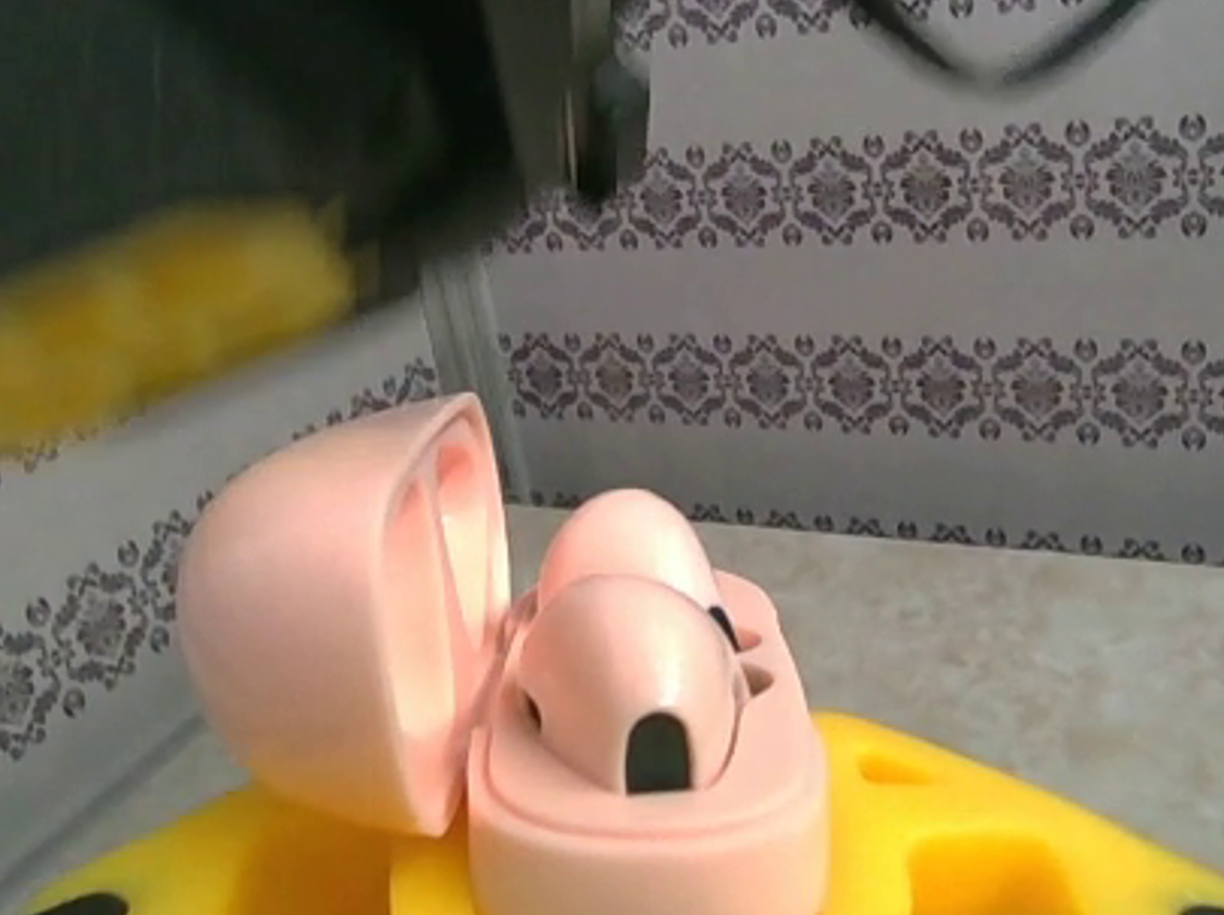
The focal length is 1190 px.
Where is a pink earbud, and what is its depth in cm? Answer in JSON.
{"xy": [633, 680], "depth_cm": 6.4}
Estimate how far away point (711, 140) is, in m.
0.77
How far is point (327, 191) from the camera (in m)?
0.10
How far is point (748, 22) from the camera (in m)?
0.73
